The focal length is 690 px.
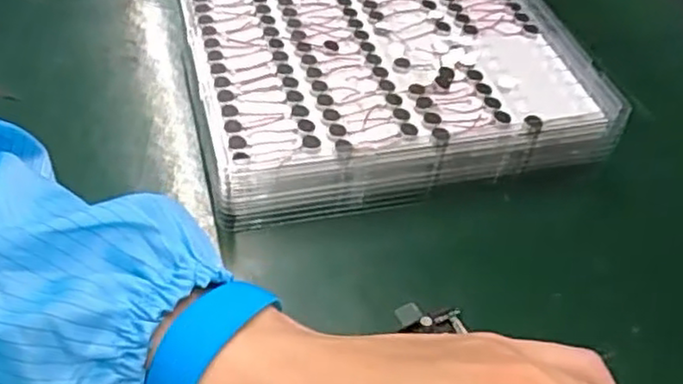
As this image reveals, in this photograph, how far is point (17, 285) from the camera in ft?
0.72

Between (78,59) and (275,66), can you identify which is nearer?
(275,66)

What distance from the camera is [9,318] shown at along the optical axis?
0.682 ft

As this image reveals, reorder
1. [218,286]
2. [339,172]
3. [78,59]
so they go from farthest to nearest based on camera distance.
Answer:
[78,59] → [339,172] → [218,286]

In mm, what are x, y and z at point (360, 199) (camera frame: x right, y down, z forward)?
(9, 4, 351)

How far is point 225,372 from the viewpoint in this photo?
0.702ft

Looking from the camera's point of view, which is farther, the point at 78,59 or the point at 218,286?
the point at 78,59

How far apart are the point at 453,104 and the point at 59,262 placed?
0.731 feet

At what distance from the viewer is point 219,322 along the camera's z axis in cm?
22.9

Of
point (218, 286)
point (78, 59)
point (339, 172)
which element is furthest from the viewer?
point (78, 59)

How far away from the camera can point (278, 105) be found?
1.174ft

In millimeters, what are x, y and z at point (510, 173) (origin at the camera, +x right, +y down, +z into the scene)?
(88, -10, 372)

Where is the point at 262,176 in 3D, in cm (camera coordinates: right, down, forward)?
(-3.8, -0.7, 32.8)

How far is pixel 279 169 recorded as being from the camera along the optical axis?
331 millimetres

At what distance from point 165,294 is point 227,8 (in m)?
0.24

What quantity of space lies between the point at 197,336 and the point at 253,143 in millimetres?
134

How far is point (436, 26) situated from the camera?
1.380 ft

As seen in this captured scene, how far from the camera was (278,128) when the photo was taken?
34.6 centimetres

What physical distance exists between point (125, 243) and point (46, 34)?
276mm

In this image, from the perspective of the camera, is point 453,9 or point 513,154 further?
point 453,9

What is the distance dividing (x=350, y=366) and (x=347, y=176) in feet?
0.47

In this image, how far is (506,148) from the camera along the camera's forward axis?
1.199 feet
